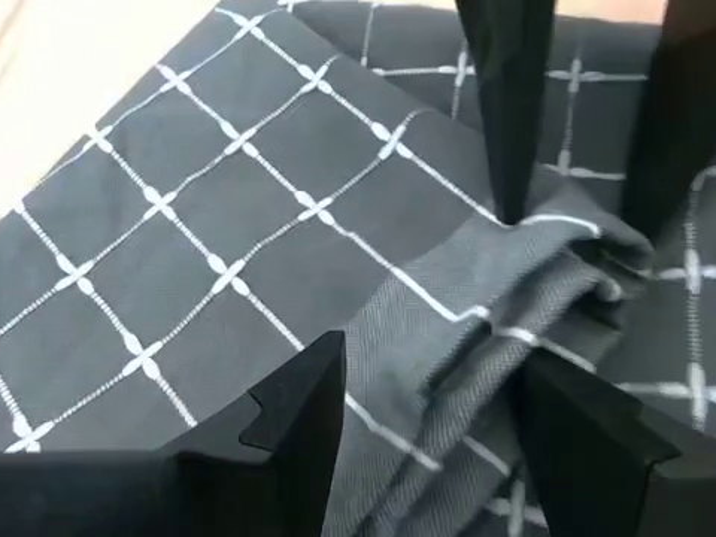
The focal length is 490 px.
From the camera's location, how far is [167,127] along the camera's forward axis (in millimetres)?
156

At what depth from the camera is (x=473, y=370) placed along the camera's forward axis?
0.104m

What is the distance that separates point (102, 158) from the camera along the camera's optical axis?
155mm

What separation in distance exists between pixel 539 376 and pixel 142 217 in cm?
12.0

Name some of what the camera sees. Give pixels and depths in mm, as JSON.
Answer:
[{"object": "bunched ridge", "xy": [479, 343], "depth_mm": 108}]

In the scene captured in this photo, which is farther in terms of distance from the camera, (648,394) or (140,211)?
(140,211)

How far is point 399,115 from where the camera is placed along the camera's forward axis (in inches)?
5.70

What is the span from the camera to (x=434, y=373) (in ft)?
0.345

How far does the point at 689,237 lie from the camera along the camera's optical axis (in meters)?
0.117

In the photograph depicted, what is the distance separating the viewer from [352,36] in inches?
6.44

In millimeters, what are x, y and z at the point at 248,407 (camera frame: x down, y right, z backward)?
(20, -16, -70)

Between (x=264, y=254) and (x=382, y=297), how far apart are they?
0.036 metres

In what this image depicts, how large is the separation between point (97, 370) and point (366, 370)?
0.072m

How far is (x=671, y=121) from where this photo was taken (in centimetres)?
11.4

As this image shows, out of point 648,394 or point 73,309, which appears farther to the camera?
point 73,309

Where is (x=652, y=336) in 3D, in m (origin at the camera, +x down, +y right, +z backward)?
(0.016, 0.069, -0.108)

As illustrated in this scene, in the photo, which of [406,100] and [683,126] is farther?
[406,100]

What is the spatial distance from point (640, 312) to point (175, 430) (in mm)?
117
